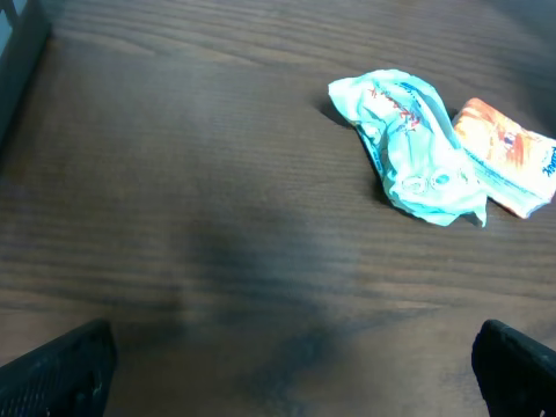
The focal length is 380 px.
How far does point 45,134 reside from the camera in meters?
0.214

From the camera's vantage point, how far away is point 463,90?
29.7 centimetres

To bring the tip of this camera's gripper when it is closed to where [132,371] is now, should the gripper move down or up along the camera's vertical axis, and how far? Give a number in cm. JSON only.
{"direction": "down", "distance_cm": 3.7}

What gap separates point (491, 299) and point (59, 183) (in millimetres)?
246

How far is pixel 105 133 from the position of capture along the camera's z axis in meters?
0.222

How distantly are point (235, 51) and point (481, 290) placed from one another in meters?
0.228

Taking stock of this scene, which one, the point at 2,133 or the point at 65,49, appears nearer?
the point at 2,133

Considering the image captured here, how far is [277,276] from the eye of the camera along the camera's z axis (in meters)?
0.196

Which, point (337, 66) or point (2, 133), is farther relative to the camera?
point (337, 66)

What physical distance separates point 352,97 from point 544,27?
0.953 feet

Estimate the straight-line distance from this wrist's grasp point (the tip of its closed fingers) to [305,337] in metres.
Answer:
0.093

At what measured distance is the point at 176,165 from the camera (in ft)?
0.717

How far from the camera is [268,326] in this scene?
0.182 m

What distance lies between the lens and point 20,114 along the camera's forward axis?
0.715ft

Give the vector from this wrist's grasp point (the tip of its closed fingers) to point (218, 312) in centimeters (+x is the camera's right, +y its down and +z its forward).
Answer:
(-3.1, 1.6, 8.7)

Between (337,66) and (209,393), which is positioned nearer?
(209,393)

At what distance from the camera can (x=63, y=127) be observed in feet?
0.718

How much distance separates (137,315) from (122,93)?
14.1 cm

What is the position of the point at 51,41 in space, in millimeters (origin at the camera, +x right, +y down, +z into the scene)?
(-149, -110, 250)

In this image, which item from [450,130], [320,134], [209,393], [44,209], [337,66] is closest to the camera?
[209,393]

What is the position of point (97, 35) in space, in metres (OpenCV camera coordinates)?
(-0.124, -0.119, 0.261)

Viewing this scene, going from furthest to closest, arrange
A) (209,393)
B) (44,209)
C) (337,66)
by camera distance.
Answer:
(337,66) → (44,209) → (209,393)

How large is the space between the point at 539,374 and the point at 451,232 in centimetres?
17.3

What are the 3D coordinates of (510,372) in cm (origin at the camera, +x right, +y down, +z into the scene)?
(4.7, 3.3, 7.4)

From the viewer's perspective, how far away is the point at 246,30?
290 millimetres

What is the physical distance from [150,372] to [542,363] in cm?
14.9

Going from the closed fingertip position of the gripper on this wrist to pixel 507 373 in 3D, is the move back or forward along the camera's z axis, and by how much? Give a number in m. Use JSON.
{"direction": "back", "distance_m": 0.021}
